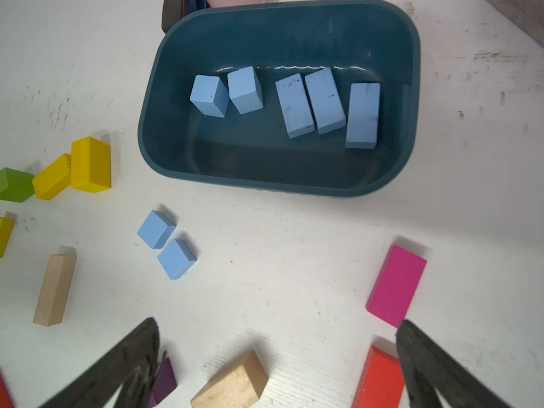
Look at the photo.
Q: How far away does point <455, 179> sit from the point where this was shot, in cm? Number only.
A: 21.2
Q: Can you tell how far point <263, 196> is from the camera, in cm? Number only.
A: 25.3
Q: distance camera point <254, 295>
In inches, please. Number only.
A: 9.3
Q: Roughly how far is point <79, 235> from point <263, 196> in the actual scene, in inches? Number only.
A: 9.8
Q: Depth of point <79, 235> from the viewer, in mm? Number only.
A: 302
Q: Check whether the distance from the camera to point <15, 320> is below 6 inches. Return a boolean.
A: False
